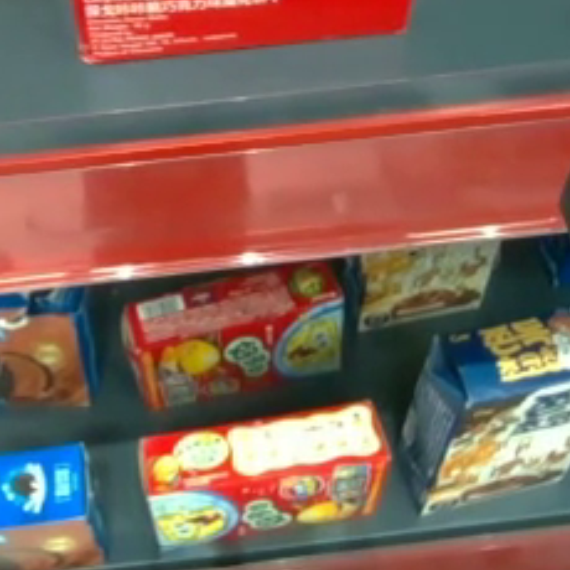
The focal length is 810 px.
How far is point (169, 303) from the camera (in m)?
0.514
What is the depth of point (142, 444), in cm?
46.9
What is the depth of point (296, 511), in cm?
48.8
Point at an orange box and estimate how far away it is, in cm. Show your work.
Position in the image: (246, 477)
Edges: (147, 494), (389, 455)
Size in the image = √((389 - 147)² + (494 - 455)²) = 245 px
Physical size ≈ 14.0 cm
Distance = focal length × physical size / size in the image = 810 × 14.0 / 245 = 46.3 cm
